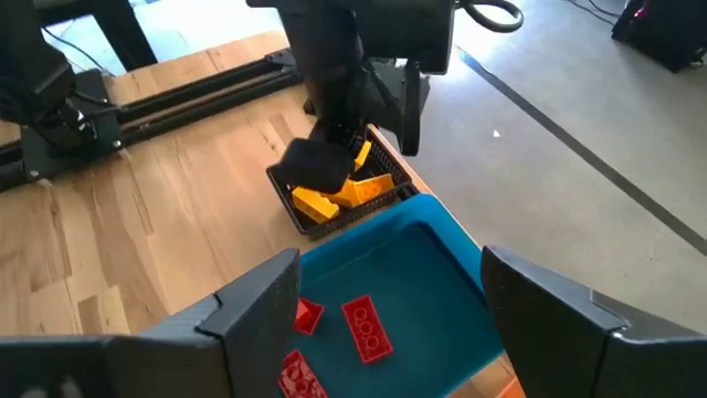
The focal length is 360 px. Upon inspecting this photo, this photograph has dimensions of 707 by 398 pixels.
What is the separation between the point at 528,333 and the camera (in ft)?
0.27

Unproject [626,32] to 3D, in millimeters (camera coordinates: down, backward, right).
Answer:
(-1103, -2325, 1752)

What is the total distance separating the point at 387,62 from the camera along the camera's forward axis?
1.060ft

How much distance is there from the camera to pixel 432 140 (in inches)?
70.15

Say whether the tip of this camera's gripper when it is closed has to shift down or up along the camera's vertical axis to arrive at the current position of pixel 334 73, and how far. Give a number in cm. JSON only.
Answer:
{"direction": "up", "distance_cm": 12.7}

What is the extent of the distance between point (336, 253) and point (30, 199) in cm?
43.9

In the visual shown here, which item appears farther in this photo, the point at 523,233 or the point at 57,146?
the point at 523,233

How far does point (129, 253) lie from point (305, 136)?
0.962ft

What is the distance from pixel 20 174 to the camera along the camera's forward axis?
493 mm

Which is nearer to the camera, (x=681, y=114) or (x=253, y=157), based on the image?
(x=253, y=157)

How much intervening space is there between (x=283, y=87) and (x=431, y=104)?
143.7 centimetres

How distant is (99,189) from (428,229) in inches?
18.23

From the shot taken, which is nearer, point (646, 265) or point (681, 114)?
point (646, 265)

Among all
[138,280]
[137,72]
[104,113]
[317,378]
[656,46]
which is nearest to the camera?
[317,378]

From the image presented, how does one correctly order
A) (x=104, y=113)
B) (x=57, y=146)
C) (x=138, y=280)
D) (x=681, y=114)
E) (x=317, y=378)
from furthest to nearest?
(x=681, y=114) > (x=104, y=113) > (x=57, y=146) > (x=138, y=280) > (x=317, y=378)

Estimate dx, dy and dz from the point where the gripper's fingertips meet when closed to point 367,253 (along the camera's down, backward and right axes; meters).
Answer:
(0.049, -0.351, 0.000)

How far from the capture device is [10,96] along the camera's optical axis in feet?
1.34

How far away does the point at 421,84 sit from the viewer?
31.5 centimetres

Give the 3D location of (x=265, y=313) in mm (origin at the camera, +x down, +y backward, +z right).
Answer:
(24, -77, -20)

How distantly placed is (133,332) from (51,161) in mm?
286

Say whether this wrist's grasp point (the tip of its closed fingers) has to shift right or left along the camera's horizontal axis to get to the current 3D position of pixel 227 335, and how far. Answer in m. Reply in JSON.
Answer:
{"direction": "left", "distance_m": 0.033}

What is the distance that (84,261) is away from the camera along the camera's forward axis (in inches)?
17.41

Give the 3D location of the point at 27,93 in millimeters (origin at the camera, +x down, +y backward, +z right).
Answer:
(-123, -405, -379)

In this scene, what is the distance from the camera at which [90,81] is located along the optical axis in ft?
1.99

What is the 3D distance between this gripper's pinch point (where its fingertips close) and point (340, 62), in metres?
0.23

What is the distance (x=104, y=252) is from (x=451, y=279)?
0.44 m

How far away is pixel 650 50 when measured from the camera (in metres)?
2.25
